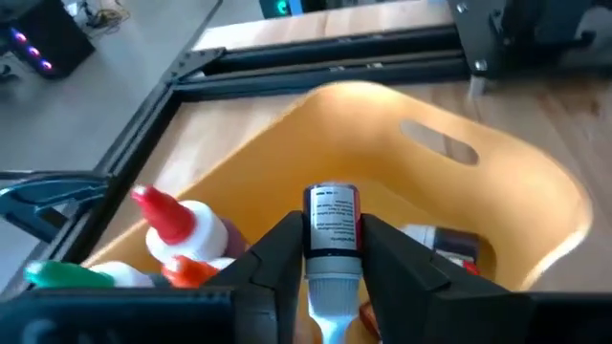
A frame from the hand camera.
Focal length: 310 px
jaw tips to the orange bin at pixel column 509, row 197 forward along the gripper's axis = 0.04 m
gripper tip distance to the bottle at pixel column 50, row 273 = 0.09 m
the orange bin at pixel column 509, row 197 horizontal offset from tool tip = right by 0.08 m
